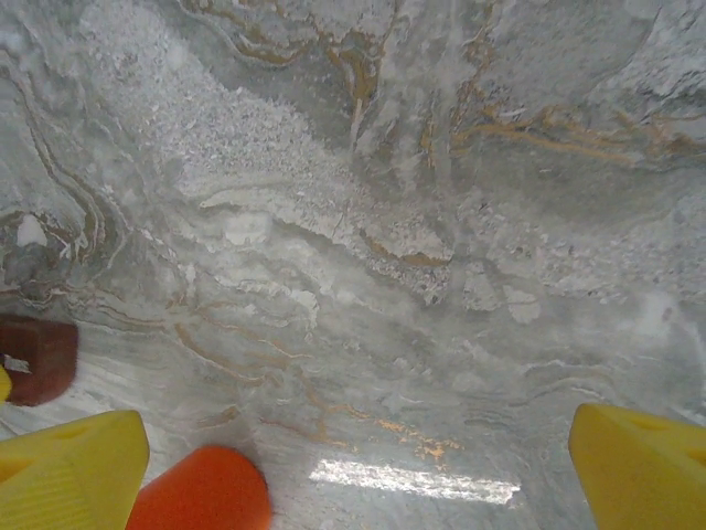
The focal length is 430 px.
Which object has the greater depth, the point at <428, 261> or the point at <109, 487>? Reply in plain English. That's the point at <428, 261>.
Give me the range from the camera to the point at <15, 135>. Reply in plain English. Around 24 cm.
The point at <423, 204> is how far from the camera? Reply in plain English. About 18 cm from the camera.
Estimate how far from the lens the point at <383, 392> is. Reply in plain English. I'd say 19 cm.
